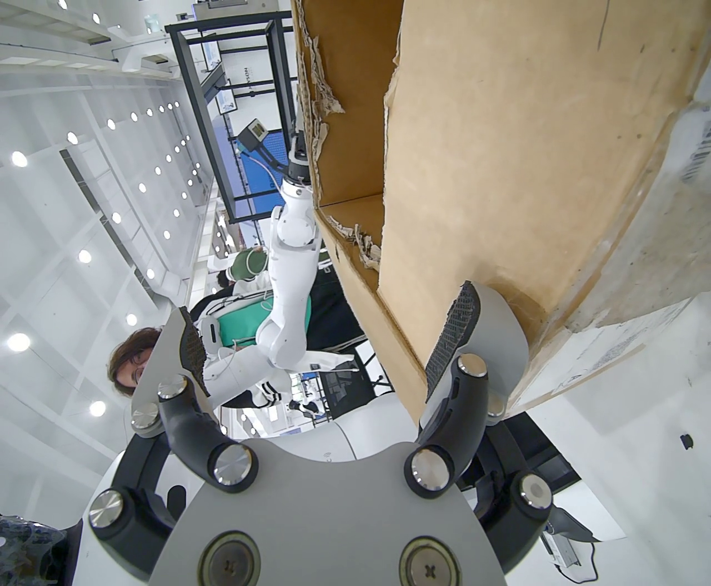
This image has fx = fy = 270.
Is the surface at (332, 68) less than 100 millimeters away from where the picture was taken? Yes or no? No
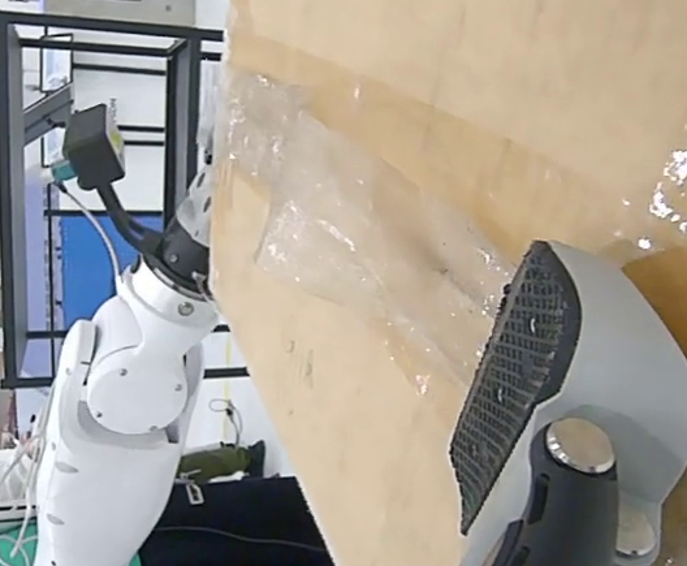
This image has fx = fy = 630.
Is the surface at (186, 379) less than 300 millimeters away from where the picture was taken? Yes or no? No
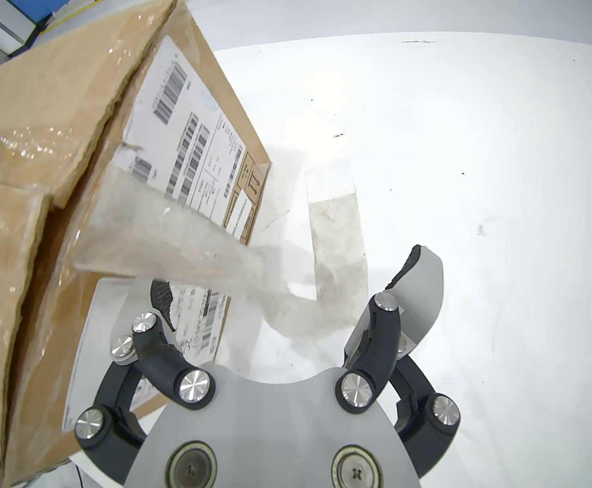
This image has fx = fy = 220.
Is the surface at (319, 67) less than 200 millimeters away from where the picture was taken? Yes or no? No
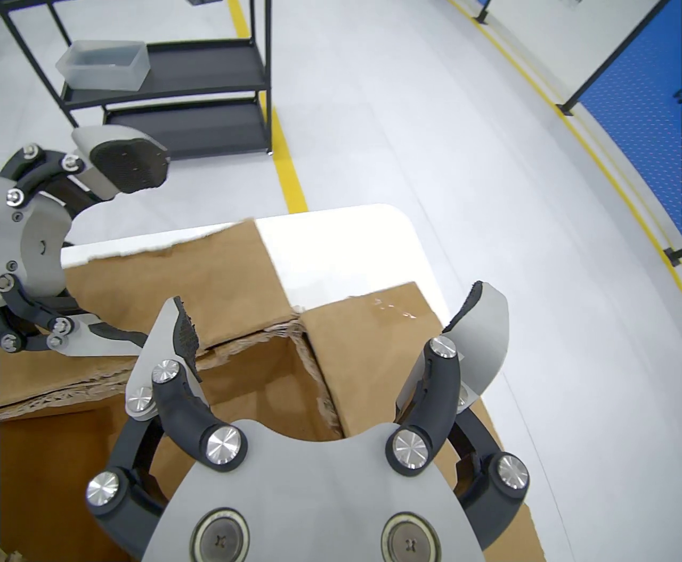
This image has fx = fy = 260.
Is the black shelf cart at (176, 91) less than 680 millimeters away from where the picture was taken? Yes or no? No
